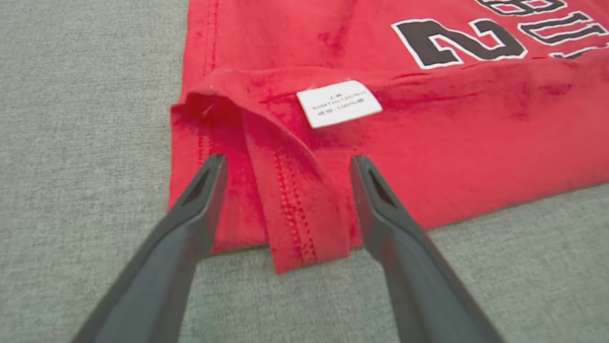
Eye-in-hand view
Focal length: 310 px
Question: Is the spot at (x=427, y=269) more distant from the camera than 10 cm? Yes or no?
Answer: No

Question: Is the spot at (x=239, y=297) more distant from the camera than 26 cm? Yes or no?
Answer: No

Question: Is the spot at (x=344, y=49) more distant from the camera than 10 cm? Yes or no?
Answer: Yes

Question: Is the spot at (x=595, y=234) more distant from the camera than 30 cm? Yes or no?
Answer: No

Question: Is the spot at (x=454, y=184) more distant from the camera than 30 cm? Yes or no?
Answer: No

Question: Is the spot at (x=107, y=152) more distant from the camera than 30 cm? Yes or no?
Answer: No

